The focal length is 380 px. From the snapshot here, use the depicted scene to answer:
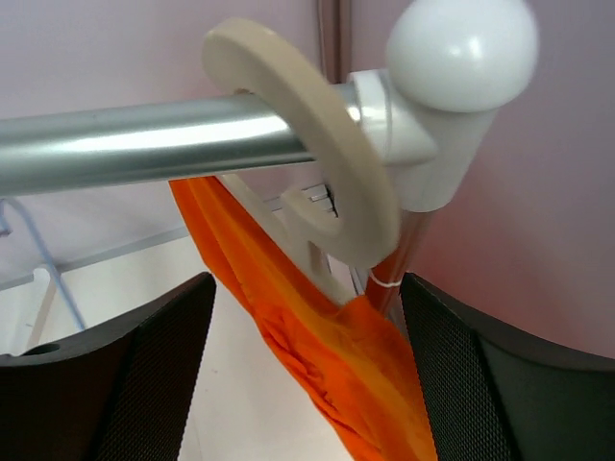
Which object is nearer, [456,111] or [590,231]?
[456,111]

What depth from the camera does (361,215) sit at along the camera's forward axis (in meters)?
0.10

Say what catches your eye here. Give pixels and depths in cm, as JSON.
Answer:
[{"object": "rail", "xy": [144, 145], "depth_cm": 9.3}]

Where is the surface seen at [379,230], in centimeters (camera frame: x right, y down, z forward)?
(1.8, 0.0, 9.9)

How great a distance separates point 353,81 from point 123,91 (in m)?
0.39

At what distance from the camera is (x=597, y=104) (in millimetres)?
159

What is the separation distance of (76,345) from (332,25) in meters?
0.39

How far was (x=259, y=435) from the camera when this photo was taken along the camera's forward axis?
0.50 meters

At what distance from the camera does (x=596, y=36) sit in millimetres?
153

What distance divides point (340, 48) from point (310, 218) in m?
0.34

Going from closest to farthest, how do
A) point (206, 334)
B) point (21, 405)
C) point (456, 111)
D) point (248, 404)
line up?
1. point (21, 405)
2. point (456, 111)
3. point (206, 334)
4. point (248, 404)

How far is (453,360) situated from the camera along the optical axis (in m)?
0.10

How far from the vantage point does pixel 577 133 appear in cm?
17.3

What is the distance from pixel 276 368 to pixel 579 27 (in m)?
0.50

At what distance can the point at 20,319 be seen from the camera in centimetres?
60.1

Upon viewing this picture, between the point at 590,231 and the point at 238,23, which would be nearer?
the point at 238,23

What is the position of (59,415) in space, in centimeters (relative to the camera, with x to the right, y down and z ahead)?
(-4.1, 3.0, 6.0)

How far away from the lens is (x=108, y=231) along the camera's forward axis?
1.980ft
